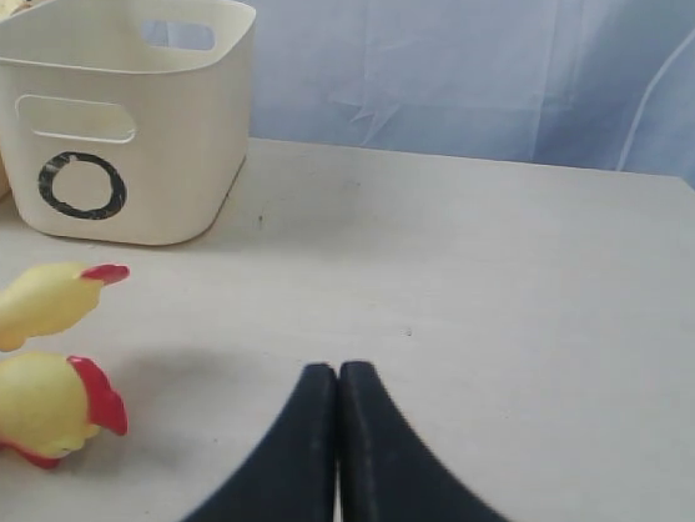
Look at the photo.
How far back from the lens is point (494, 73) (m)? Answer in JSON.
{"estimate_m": 0.743}
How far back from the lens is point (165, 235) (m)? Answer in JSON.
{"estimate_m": 0.481}
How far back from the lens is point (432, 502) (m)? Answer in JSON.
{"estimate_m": 0.071}
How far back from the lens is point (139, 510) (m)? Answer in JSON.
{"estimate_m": 0.304}
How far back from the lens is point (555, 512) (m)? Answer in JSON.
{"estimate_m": 0.324}
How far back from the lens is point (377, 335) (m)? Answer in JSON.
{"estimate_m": 0.425}
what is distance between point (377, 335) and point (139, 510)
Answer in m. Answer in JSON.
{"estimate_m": 0.186}
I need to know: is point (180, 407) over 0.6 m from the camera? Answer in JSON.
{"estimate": false}
